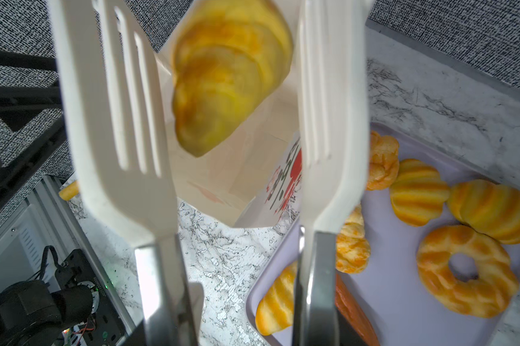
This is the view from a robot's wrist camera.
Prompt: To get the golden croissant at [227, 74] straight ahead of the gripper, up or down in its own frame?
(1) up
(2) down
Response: 1

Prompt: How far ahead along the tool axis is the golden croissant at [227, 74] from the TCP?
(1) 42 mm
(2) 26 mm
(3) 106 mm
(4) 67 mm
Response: 1

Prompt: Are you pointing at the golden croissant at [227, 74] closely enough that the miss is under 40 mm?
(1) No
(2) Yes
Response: 1

